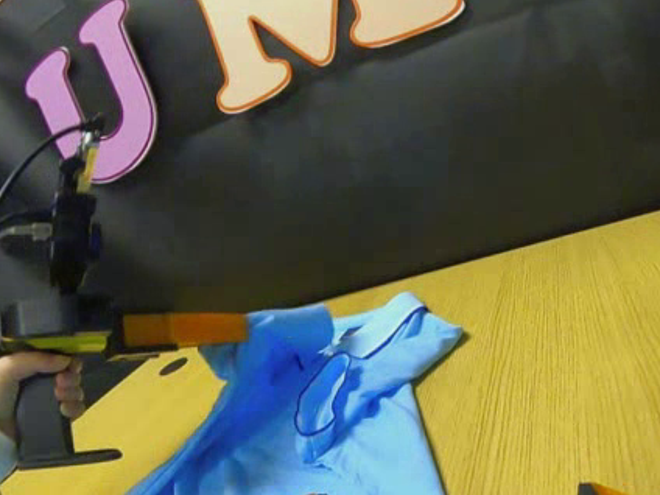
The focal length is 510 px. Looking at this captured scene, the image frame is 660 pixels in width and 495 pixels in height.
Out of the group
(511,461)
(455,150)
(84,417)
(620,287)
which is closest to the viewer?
(511,461)

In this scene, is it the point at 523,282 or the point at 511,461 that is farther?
the point at 523,282

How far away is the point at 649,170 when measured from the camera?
51.6cm

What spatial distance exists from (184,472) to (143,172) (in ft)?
1.741

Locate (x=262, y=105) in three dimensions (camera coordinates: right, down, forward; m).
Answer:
(-0.100, -0.219, 0.655)

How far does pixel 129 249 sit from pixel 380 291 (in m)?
0.435

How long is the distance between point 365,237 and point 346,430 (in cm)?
37.6

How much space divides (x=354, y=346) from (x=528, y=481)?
0.990 feet

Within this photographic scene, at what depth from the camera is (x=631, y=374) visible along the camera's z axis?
0.869ft

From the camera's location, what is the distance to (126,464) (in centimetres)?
44.5

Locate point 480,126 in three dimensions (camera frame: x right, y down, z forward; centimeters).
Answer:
(17.7, -17.0, 57.3)

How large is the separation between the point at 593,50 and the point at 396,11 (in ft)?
0.819

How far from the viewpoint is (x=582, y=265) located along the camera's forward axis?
46.8cm

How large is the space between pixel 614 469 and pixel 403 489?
0.120 metres

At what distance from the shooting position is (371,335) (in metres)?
0.517

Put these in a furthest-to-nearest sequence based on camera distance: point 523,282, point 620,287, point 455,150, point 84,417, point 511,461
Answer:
point 84,417
point 455,150
point 523,282
point 620,287
point 511,461

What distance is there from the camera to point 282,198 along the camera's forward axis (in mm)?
693

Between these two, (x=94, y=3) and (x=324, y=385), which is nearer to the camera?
(x=324, y=385)

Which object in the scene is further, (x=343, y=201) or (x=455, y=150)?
(x=343, y=201)

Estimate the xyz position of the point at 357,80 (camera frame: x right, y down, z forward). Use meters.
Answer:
(0.025, -0.242, 0.606)

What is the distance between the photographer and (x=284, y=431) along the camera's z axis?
1.256 ft

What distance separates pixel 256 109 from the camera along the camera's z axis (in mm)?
660

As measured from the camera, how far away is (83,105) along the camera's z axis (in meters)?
0.725
